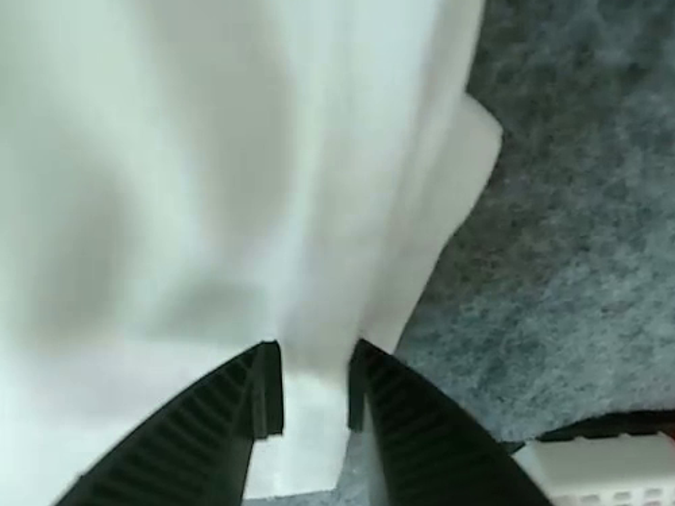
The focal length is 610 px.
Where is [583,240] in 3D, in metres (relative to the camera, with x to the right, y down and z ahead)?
(0.048, -0.002, 0.123)

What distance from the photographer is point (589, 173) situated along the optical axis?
112 millimetres

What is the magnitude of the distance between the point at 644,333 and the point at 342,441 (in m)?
0.075

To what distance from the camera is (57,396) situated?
122 mm

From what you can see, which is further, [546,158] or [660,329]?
[660,329]

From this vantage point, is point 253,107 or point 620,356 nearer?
point 253,107

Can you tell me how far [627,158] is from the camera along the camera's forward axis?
0.111 meters

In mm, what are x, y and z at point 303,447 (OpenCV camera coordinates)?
(-8, 47, 147)

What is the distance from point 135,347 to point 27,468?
43 mm

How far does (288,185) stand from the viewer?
10.4 cm

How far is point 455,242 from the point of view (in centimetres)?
11.8

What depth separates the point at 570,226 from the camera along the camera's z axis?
120mm

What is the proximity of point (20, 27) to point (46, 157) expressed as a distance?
0.77 inches

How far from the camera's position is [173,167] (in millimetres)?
97

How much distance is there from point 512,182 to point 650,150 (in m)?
0.025

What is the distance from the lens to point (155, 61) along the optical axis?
87mm

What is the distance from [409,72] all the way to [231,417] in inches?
2.46

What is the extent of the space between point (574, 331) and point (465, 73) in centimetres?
7.4

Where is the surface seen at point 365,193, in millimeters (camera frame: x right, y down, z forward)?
(5, -10, 107)

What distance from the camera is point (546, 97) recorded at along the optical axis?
10.0cm
